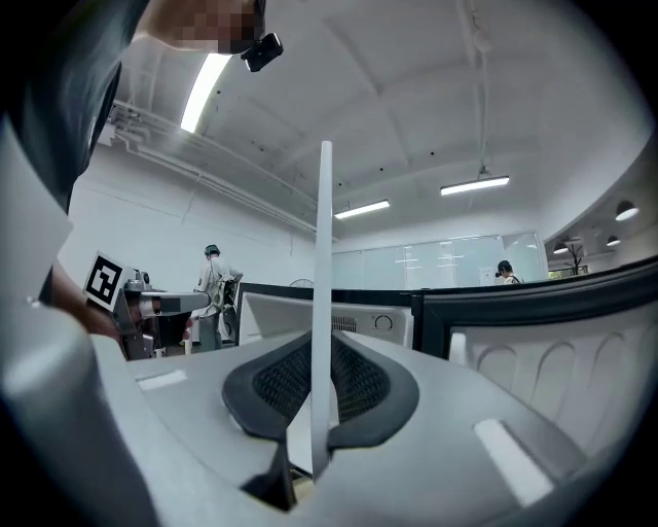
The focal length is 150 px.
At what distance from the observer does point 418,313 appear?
5.84 inches

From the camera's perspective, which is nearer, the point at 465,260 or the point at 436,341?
the point at 436,341

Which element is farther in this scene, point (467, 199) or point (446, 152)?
point (467, 199)

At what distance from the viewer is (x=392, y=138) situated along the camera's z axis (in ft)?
7.606

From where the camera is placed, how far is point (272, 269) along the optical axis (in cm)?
356.6

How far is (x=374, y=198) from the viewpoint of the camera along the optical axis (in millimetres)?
4020

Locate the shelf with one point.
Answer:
[325, 257]

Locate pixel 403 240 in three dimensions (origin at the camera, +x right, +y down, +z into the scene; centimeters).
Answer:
(203.5, -55.4, 399.0)

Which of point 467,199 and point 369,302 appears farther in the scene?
point 467,199

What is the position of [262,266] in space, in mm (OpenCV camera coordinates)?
(-1506, 124, 3359)

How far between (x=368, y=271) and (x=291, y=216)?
8.346 feet

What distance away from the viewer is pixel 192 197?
2236mm

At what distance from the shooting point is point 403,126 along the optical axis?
6.646ft

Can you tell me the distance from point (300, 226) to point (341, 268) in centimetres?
182.5

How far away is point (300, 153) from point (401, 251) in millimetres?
3402

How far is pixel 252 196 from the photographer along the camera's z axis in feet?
9.260

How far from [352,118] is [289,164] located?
1.687 meters

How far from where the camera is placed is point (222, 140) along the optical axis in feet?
7.431
